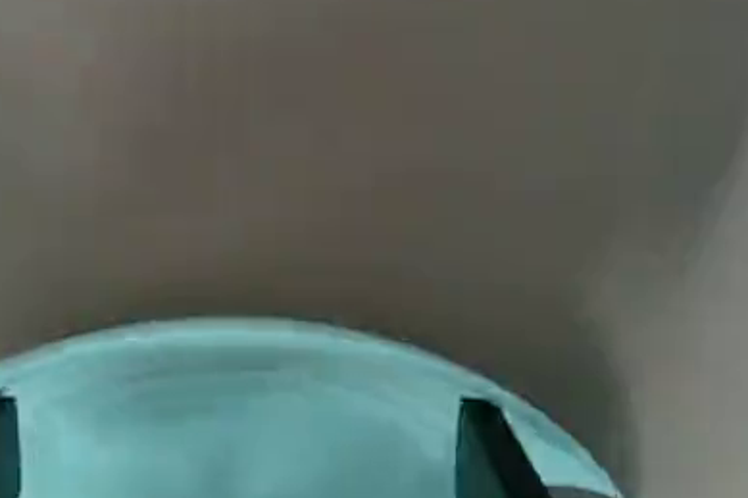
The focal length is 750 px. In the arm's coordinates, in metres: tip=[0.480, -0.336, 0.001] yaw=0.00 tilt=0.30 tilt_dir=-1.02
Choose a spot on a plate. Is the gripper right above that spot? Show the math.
Plate: pixel (241, 433)
Spot straight below the gripper: (242, 408)
Gap right in the image ≈ -0.001 m
Gap up in the image ≈ -0.005 m
Image right, in the arm's axes = (cos(yaw), sin(yaw)) = (cos(0.00), sin(0.00)) = (1.000, 0.000)
Image up, in the arm's axes = (-sin(yaw), cos(yaw)) = (0.000, 1.000)
Move = gap right · image right + gap up · image up = -0.001 · (1.000, 0.000) + (-0.005) · (0.000, 1.000) = (-0.001, -0.005) m
Goal = tip + move = (0.480, -0.336) + (-0.001, -0.005) = (0.479, -0.341) m
Distance to move = √((-0.001)² + (-0.005)²) = 0.005 m
Lined up (within 0.02 m)? 0.005 < 0.02, so yes
